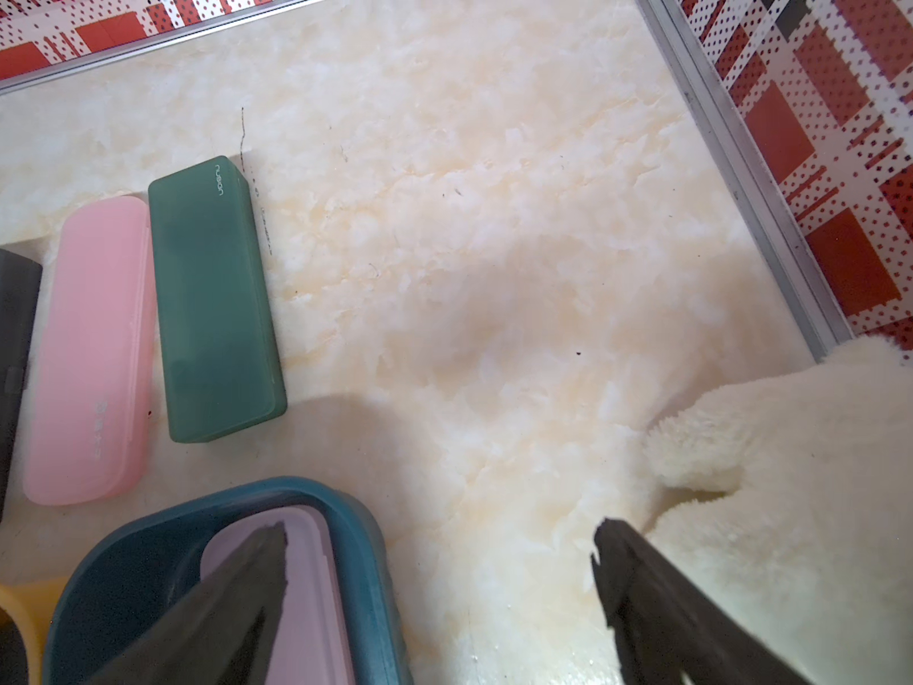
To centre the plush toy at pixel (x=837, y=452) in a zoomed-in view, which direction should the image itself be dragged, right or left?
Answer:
Left
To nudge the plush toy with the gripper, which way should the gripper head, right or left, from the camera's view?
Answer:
Right
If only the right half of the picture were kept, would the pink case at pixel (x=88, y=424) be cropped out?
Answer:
Yes
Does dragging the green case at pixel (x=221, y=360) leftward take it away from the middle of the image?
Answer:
Yes
